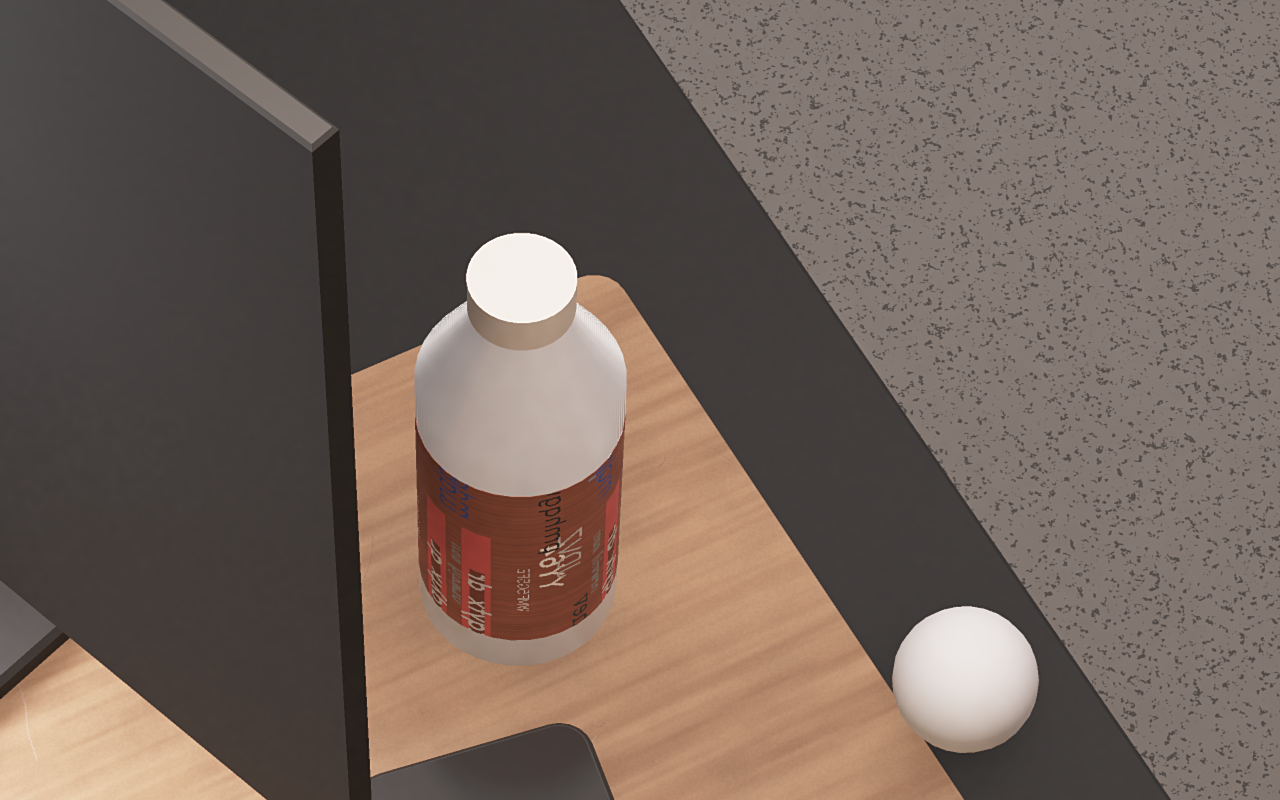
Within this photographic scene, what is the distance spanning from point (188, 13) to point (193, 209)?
48.0 cm

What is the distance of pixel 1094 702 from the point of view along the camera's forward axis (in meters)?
1.206

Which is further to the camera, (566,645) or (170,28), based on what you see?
(566,645)

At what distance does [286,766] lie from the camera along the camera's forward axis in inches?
41.77

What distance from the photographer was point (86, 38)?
2.810 ft

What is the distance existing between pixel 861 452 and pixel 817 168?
1.125 meters

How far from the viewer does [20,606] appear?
47.26 inches

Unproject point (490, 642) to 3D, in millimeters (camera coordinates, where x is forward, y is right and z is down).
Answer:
(1197, -44, 72)

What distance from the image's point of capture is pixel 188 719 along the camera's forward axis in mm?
1091

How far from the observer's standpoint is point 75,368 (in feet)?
3.224

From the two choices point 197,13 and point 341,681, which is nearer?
point 341,681

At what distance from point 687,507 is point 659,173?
12.9cm

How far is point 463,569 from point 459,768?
0.193 feet

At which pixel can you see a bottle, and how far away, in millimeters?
[519, 459], 1115 millimeters

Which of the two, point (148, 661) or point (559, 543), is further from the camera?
point (559, 543)

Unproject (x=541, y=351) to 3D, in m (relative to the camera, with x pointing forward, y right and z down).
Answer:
(1.100, -0.027, -0.013)

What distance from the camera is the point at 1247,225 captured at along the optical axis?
2355 millimetres

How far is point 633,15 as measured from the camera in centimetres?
242.8
